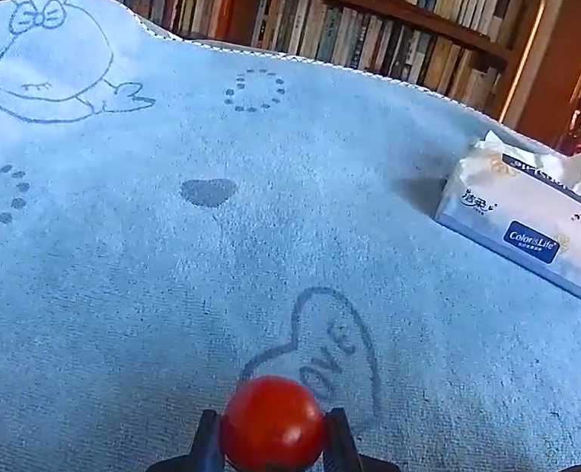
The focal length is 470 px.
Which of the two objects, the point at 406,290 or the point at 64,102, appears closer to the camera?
the point at 406,290

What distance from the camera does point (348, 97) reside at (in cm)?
40.9

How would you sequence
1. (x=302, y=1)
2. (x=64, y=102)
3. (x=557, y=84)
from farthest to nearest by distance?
1. (x=302, y=1)
2. (x=557, y=84)
3. (x=64, y=102)

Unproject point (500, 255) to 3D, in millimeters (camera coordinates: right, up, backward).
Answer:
(137, -9, -285)

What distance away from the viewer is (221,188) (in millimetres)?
265

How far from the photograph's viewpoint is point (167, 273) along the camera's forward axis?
20.0cm

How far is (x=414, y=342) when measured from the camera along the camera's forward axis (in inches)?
8.03

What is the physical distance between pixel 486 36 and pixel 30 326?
3.933ft

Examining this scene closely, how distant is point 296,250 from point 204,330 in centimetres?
7.1

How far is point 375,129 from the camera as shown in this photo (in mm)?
383

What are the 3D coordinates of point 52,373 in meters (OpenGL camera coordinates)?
(-0.085, -0.047, -0.146)

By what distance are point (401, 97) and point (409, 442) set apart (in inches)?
13.73

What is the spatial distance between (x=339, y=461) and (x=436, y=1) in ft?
4.094

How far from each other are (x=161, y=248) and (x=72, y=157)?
0.315 ft

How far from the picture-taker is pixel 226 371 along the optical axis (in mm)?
167

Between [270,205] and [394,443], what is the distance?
0.147 meters

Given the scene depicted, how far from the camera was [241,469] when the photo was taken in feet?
0.348

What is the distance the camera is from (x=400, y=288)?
23.1 centimetres

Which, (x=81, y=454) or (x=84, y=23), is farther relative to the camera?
(x=84, y=23)

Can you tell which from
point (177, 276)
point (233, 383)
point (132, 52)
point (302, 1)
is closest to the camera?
point (233, 383)

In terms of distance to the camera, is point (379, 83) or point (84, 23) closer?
point (84, 23)

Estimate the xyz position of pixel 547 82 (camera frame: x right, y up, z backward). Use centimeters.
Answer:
(72.0, 45.7, -113.8)

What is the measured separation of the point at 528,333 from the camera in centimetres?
22.8
